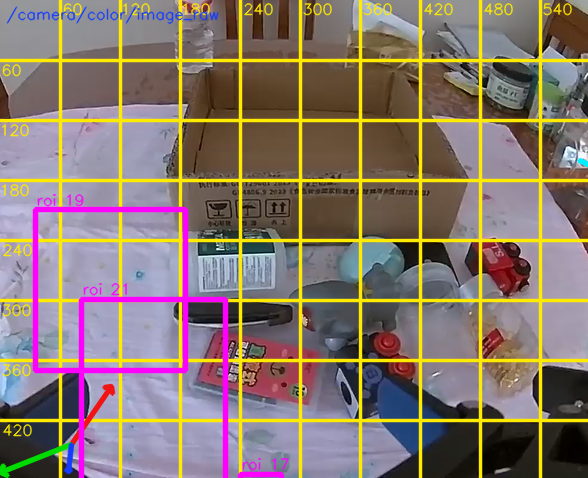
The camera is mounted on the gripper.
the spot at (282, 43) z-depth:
78 cm
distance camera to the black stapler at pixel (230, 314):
31 cm
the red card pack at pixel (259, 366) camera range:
29 cm
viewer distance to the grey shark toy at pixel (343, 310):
30 cm
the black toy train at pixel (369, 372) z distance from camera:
28 cm
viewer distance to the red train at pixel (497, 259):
36 cm
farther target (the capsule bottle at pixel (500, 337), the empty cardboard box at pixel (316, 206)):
the empty cardboard box
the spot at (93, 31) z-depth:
128 cm
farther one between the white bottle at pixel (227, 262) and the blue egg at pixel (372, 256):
the blue egg
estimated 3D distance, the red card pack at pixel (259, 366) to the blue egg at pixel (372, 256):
13 cm
